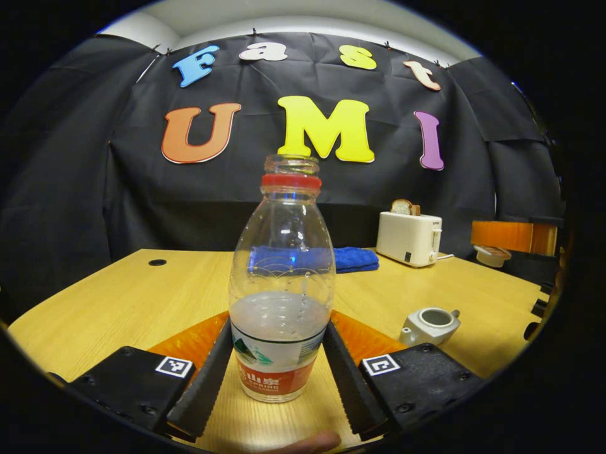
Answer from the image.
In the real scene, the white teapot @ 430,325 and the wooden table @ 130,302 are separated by 419 mm, point to point.
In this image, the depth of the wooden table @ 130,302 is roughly 215 mm.
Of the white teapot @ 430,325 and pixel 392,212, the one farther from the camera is pixel 392,212.
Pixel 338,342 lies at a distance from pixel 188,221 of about 601 mm.
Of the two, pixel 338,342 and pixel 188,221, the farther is pixel 188,221.
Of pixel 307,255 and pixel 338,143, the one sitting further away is pixel 338,143.
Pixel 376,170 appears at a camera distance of 640 mm.
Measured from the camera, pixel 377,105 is 613 mm away.
